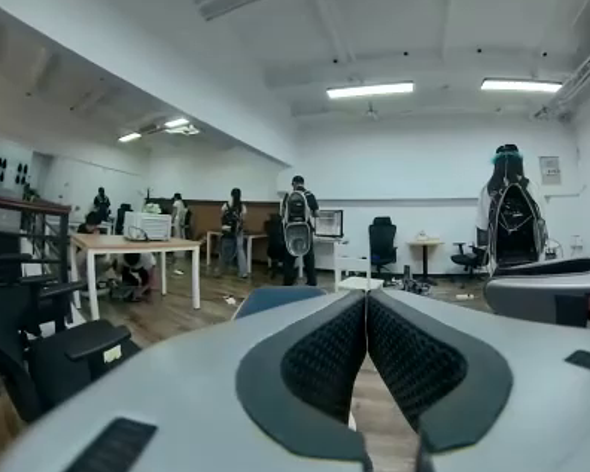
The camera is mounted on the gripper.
Q: Distance of the surface at (513,82) from the lens?
A: 1.4 metres.
Q: Roughly how far is the surface at (201,90) from the surface at (554,107) in the actual scene?
A: 5.1 metres.
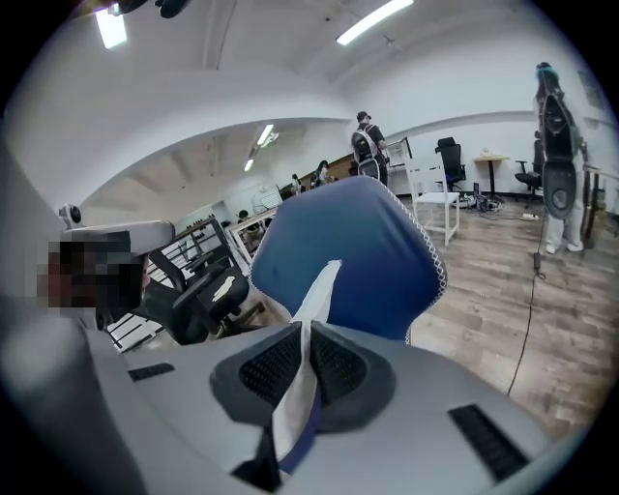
Q: Distance of the surface at (388,244) from the lens?
A: 0.2 metres.
Q: Roughly how far is the surface at (303,134) from the surface at (334,166) in the actual scene?
A: 1.4 metres.
